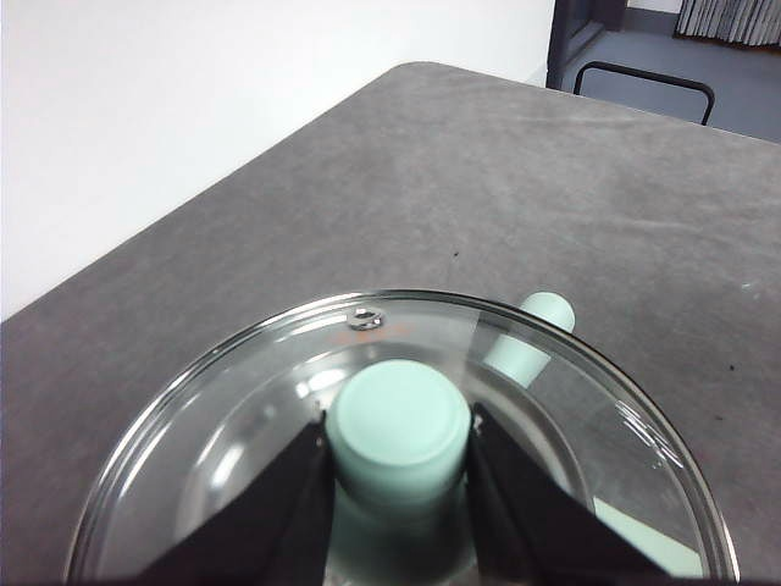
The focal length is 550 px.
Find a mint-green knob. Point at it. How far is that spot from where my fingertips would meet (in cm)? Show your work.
Where the fingertips would meet: at (404, 426), depth ~ 12.3 cm
Mint-green knob: at (397, 421), depth ~ 11.0 cm
Ahead = object depth - fingertip depth = 11.0 - 12.3 = -1.3 cm
Right of the fingertips ~ -0.2 cm
Down from the fingertips ~ -0.4 cm
Total distance = sqrt(ahead**2 + right**2 + down**2) = sqrt((-1.3)**2 + (-0.2)**2 + (-0.4)**2) = 1.4 cm
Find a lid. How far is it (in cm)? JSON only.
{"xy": [232, 412], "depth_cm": 18.0}
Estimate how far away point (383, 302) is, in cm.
20.0
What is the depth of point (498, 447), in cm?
9.8
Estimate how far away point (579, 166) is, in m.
0.626
